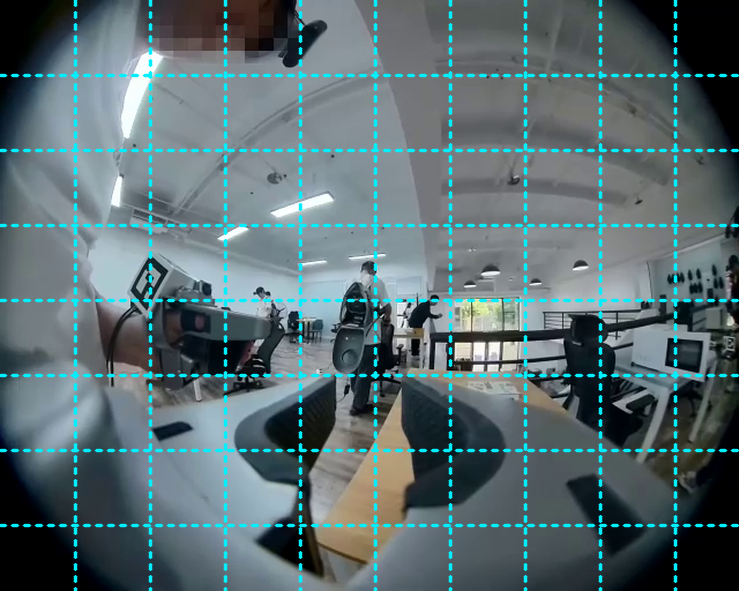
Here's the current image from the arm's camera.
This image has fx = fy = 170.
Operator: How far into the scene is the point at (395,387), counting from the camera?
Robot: 2.52 metres
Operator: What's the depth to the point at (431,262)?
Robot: 3.31 metres
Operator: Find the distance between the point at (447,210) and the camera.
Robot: 3.84 metres
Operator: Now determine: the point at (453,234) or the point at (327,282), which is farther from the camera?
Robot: the point at (327,282)
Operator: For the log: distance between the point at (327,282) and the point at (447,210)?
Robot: 4.57 metres
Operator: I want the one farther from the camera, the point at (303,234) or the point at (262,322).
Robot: the point at (303,234)
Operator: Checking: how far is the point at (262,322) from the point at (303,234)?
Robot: 5.68 metres
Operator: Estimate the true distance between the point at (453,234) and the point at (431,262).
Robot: 2.34 metres
